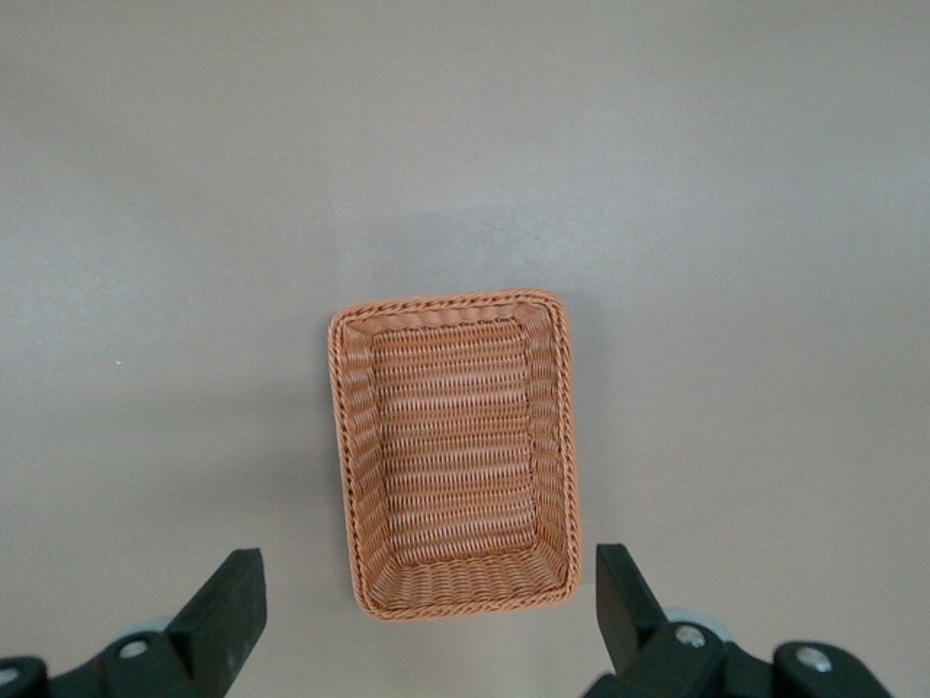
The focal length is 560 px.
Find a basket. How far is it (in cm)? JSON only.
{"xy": [454, 384], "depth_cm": 63.1}
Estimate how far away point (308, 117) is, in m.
0.600
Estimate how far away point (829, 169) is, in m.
0.624
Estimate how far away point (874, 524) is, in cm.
66.8
